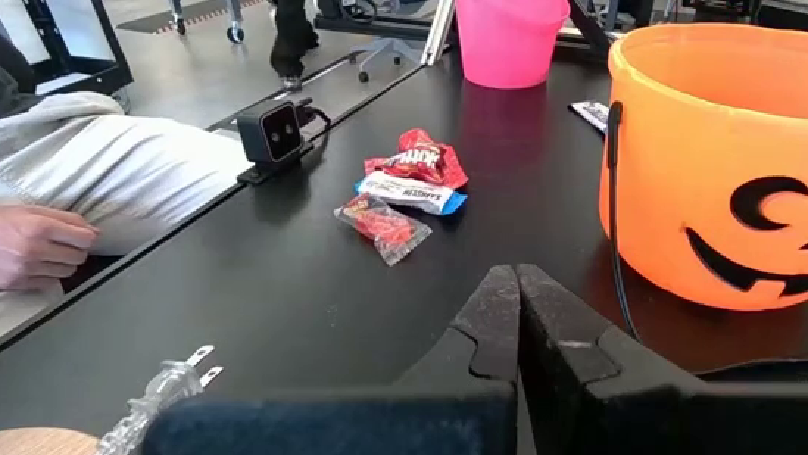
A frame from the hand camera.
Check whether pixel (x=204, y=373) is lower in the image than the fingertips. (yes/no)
Yes.
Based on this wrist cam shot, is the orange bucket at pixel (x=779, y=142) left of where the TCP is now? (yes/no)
No.
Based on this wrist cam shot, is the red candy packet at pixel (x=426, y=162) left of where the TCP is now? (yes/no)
Yes.
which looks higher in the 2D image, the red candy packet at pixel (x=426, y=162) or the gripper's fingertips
In the 2D image, the red candy packet at pixel (x=426, y=162) appears higher than the gripper's fingertips.
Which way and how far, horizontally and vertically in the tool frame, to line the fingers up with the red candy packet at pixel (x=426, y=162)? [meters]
Move the gripper 0.043 m to the left and 0.045 m down.
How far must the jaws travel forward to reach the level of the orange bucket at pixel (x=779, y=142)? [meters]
Close to 0.109 m.
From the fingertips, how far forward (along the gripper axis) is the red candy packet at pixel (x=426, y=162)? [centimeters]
28.9 cm in the pointing direction.
